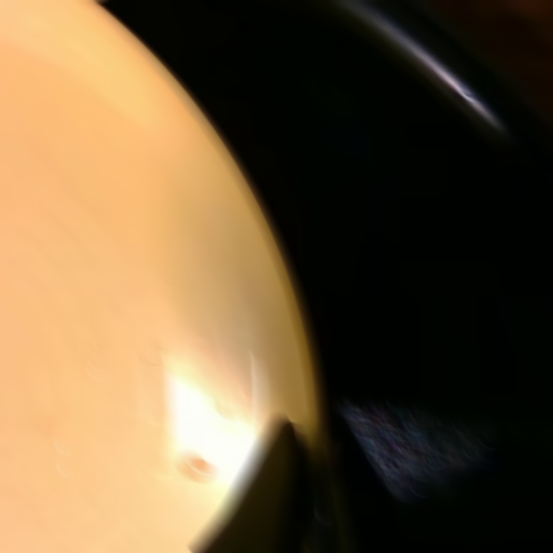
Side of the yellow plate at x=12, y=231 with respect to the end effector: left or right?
Left.
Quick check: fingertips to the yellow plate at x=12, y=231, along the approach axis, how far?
29 mm.
